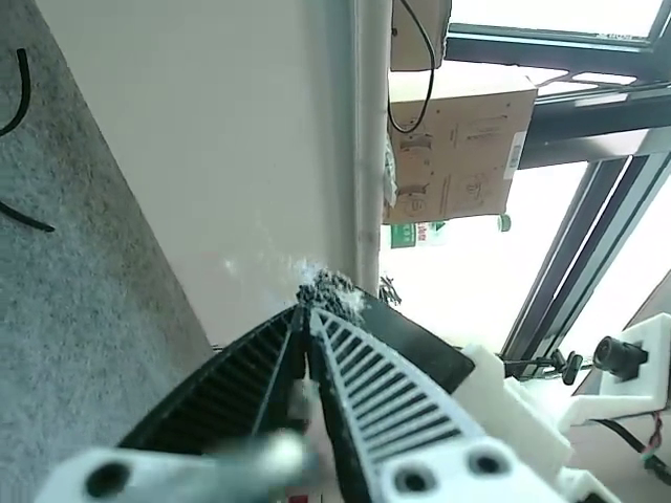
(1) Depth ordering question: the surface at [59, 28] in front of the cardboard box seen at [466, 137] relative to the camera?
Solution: yes
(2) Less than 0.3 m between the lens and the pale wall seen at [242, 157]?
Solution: no
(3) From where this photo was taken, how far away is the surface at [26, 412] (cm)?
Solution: 28.6 cm
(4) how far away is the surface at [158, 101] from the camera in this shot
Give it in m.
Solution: 0.432 m
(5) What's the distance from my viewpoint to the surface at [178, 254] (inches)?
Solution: 22.8 in
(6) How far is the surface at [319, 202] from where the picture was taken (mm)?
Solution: 525 mm
